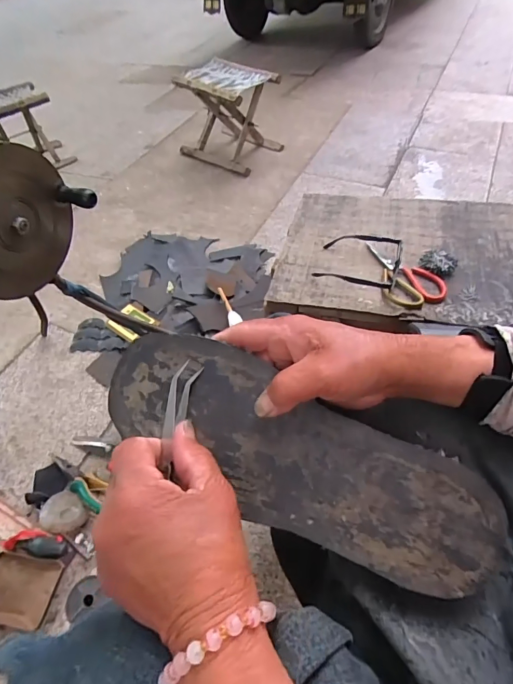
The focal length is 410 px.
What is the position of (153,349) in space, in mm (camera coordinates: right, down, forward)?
(-79, 5, 316)

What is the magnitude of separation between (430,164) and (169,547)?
1398 mm

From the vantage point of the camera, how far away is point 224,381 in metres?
0.308

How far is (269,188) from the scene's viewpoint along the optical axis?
4.330 feet

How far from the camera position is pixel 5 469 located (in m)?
0.802

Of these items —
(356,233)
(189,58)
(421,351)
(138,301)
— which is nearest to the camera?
(421,351)

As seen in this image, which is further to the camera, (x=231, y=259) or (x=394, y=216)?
(x=231, y=259)

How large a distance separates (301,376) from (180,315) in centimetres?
71.9

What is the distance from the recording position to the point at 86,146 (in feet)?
5.366

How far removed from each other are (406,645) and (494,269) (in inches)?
24.86

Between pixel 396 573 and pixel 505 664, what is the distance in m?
0.081

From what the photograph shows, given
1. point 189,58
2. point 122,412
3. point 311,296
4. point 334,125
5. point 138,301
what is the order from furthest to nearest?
point 189,58 > point 334,125 > point 138,301 > point 311,296 > point 122,412

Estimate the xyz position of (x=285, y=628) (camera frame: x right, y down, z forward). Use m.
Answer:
(0.016, 0.152, 0.229)

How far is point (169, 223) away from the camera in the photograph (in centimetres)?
122.3

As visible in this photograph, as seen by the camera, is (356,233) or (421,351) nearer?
(421,351)

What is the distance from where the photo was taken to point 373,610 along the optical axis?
0.278 m

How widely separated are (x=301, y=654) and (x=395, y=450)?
128mm

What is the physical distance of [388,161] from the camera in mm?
1310

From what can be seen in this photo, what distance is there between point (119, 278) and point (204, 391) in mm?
831

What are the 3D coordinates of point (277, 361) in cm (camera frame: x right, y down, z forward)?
(1.5, 1.4, 30.5)

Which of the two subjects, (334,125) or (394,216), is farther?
(334,125)

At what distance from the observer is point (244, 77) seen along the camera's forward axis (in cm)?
124.1

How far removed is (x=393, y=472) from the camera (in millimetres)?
282
